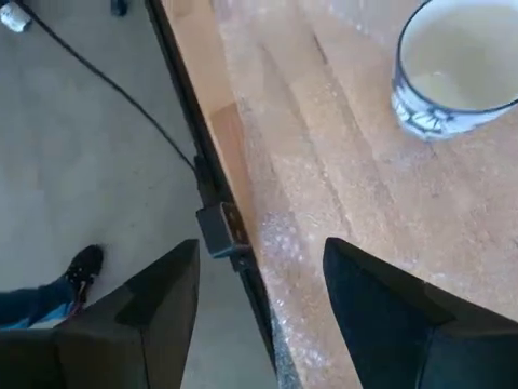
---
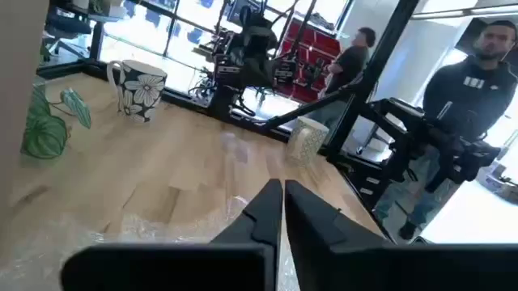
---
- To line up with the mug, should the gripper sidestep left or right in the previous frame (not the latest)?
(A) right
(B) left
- A
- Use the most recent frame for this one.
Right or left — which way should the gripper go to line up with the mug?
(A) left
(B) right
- A
